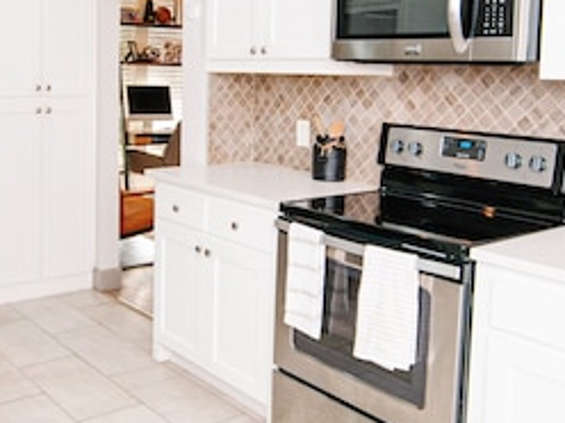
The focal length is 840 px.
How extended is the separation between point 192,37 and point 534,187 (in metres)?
2.06

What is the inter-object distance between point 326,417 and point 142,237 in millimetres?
3934

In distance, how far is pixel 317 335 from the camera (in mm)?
2728

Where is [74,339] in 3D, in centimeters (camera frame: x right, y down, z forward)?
(-103, 63, 412)

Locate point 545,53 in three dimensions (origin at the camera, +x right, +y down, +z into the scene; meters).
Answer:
(0.77, -0.47, 2.45)

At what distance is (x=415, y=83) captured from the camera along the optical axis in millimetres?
3223

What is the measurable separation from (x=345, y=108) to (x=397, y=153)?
0.47 meters

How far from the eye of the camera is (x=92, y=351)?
3.96m

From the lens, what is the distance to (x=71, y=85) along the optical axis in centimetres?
480

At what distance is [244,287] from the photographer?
10.4 feet

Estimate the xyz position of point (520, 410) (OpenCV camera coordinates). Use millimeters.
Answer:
(619, 518, 2198)

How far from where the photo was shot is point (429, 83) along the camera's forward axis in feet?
10.4

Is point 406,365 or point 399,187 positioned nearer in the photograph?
point 406,365

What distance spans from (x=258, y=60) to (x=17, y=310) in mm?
2114

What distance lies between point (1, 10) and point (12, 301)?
63.9 inches

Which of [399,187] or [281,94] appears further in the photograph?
[281,94]

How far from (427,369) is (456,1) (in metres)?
1.10

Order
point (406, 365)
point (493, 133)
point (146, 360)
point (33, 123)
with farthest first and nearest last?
point (33, 123)
point (146, 360)
point (493, 133)
point (406, 365)

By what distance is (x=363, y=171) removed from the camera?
351 centimetres

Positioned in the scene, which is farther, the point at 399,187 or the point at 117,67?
the point at 117,67

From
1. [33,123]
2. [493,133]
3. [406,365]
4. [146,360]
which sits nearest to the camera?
[406,365]

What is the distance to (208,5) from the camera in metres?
3.70

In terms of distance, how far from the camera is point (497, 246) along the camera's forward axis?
2281 mm
